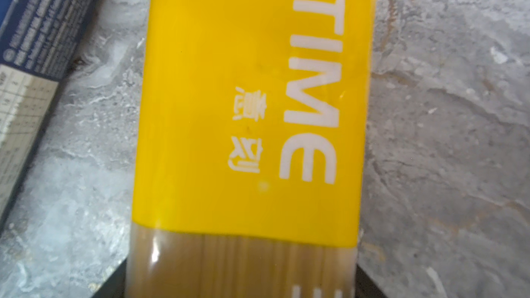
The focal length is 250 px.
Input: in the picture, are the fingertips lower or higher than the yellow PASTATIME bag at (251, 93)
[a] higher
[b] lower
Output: [b] lower
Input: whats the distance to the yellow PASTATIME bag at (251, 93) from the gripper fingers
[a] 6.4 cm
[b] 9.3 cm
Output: [a] 6.4 cm
